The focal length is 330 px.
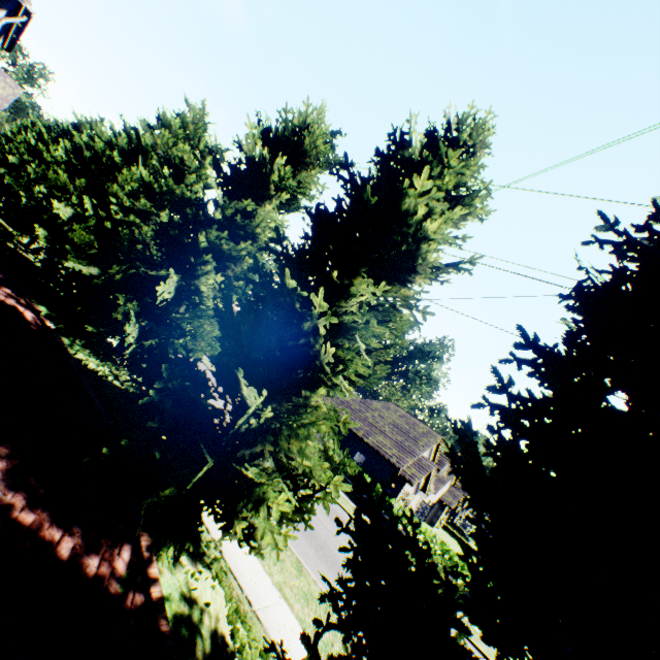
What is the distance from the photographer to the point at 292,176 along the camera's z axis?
36.3ft

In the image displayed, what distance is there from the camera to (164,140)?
16672mm

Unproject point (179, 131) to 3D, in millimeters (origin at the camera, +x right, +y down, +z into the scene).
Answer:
(-7943, -10509, 17469)

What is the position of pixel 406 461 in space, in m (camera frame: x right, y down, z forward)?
(5.74, 9.83, 24.67)

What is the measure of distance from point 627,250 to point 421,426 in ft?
86.9

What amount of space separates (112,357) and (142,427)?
12.5 ft

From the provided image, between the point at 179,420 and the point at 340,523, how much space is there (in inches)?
121

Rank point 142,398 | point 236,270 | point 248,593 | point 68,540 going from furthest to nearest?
point 236,270, point 248,593, point 142,398, point 68,540

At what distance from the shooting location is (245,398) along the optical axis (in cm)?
536

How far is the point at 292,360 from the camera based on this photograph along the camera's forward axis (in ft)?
19.6

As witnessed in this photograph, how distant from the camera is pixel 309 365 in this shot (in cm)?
621

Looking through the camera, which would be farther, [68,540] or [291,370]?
[291,370]

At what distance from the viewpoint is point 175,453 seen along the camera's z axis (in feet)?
16.9

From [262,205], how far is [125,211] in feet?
22.4

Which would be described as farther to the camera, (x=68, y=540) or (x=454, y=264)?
(x=454, y=264)

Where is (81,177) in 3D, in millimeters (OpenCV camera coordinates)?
(-15618, -9579, 20781)

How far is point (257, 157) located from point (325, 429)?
813 centimetres

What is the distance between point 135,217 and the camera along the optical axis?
13.0 metres

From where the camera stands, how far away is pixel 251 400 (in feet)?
17.0

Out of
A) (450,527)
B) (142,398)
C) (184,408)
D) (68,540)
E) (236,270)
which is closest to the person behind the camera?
(68,540)

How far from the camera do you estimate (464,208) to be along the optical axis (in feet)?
23.5

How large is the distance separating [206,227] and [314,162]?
4256 millimetres

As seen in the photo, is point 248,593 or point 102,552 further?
point 248,593
